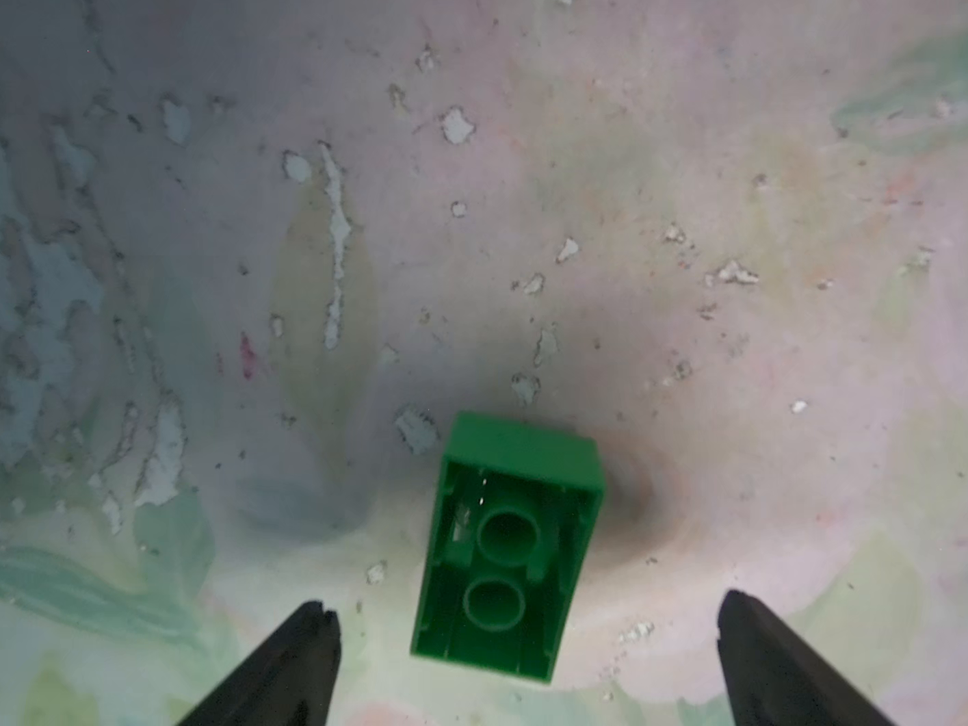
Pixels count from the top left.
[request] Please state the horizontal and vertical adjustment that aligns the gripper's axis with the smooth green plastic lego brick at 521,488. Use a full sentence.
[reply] To line the gripper up with the smooth green plastic lego brick at 521,488 in its own frame, it should move 0.1 centimeters left and 2.1 centimeters up.
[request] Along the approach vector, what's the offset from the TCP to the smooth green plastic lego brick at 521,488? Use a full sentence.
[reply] The fingertips would draw even with the smooth green plastic lego brick at 521,488 after a forward move of 1.0 centimeters.
